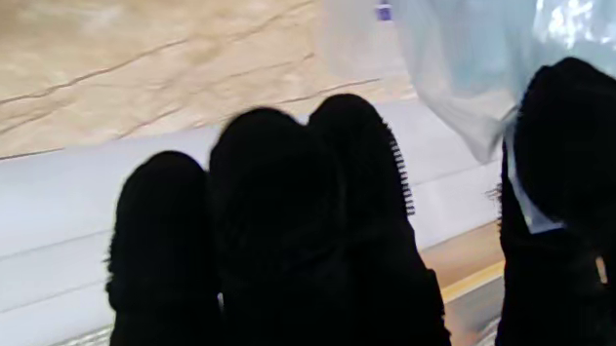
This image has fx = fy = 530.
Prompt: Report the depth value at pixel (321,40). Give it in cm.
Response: 27.6

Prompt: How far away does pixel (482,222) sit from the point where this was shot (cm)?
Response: 42.1

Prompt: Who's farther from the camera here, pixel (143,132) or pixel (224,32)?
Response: pixel (143,132)

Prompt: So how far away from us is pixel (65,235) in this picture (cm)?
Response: 31.4

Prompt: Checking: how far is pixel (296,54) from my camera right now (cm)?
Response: 28.3

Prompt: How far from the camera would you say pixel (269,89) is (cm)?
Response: 31.4

